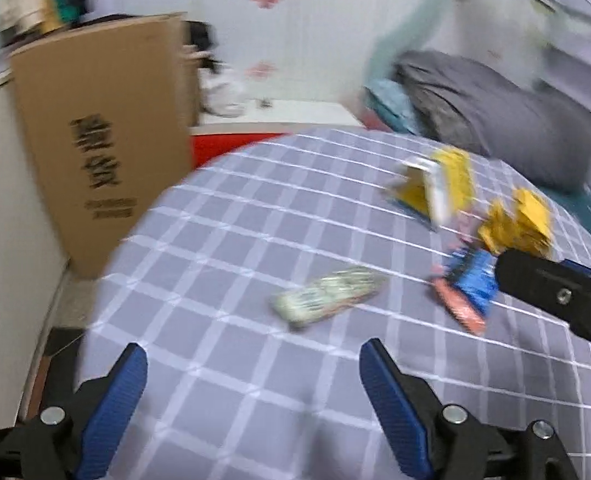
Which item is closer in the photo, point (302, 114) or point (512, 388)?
point (512, 388)

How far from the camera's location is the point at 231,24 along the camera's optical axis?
1202 mm

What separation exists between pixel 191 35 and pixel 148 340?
1.251 m

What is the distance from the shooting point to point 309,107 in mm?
1418

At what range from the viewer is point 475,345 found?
19.6cm

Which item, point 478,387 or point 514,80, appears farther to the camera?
point 514,80

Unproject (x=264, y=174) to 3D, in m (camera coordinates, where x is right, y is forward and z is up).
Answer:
(-0.029, 0.319, 0.063)

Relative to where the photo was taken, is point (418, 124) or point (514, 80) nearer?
point (418, 124)

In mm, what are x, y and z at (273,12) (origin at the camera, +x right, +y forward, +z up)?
(-61, 1198, 968)

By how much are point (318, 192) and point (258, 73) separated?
128.8cm

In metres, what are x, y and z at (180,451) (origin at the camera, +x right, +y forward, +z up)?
(-0.052, 0.130, -0.100)

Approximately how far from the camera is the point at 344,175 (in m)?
0.335

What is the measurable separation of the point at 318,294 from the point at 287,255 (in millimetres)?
40

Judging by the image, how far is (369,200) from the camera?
1.004ft

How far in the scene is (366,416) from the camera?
15.6 centimetres

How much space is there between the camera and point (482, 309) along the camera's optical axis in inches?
8.00

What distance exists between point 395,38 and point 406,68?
19.2 centimetres

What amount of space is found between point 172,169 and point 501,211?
0.813m

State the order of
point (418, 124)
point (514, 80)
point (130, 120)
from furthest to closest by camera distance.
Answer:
point (514, 80) > point (418, 124) > point (130, 120)

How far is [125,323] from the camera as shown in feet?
0.587

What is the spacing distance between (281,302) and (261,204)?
10.4cm

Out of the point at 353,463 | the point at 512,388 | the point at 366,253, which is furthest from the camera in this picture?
the point at 366,253

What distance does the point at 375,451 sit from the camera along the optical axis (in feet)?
0.463
